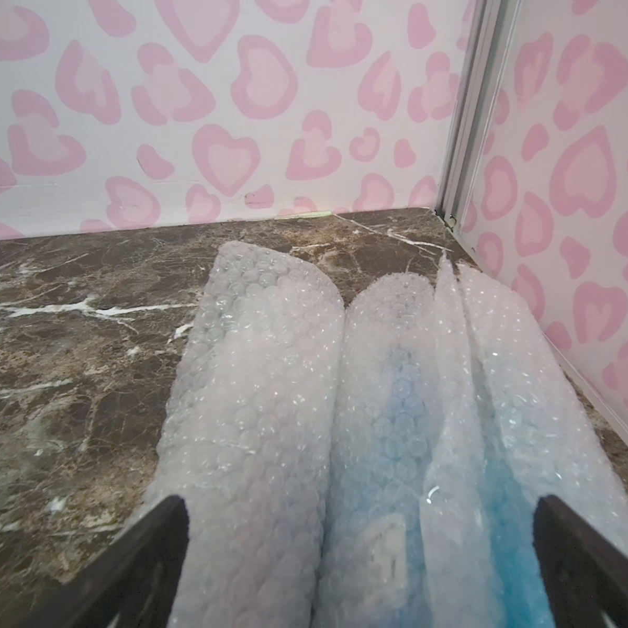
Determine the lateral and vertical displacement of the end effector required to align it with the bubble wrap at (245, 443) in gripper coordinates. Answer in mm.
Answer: In the gripper frame, pointing the fingers straight at the bubble wrap at (245, 443) calls for a shift of 51 millimeters left and 28 millimeters down.
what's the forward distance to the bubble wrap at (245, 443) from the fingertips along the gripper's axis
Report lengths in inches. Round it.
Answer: Something like 2 inches.
